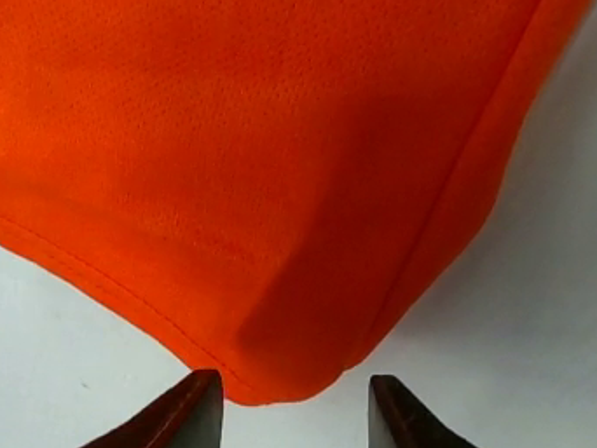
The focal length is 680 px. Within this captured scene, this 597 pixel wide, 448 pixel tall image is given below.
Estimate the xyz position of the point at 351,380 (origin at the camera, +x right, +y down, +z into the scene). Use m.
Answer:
(0.014, 0.040, 0.172)

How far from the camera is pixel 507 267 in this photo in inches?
5.47

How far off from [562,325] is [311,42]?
76mm

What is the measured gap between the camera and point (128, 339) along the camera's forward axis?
0.199 meters

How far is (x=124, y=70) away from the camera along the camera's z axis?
14.0cm

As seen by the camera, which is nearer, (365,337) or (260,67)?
(260,67)

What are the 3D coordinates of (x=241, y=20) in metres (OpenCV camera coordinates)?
(-0.010, -0.036, 0.126)

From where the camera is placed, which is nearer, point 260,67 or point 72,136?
point 260,67

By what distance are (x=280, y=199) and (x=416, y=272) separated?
0.032 m

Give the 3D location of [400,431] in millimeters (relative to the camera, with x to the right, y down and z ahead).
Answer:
(16, 32, 101)

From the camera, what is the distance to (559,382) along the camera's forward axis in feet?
0.482

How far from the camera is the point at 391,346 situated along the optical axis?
0.528 feet

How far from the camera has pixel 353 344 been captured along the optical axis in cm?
15.3

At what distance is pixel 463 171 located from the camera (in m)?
0.127

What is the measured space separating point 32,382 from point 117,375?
0.042m

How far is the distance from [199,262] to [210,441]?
0.040 meters

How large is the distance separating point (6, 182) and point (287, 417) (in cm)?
9.5

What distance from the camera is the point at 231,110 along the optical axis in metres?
0.135

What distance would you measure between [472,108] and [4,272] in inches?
5.92

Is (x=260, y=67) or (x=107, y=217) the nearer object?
(x=260, y=67)

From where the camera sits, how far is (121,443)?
0.098m
